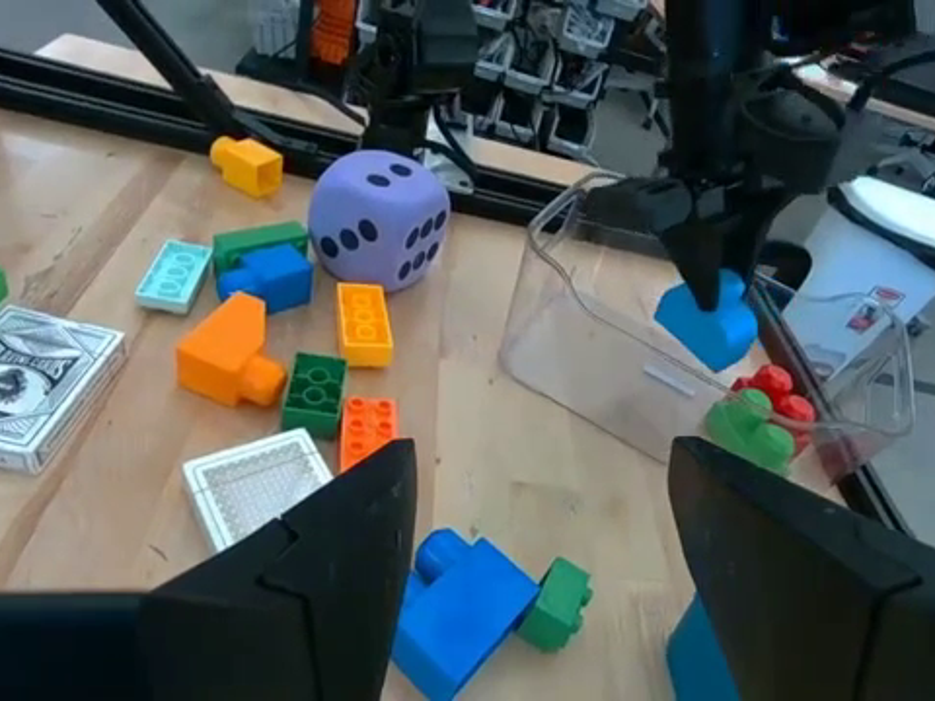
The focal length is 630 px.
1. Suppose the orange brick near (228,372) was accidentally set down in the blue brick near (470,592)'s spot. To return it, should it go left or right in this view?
Left.
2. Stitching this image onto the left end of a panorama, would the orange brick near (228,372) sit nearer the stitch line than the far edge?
No.
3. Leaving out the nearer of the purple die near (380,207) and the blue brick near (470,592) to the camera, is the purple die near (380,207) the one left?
Yes.
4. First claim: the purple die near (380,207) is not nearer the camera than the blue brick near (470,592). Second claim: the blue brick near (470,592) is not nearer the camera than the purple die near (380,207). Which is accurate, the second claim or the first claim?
The first claim.
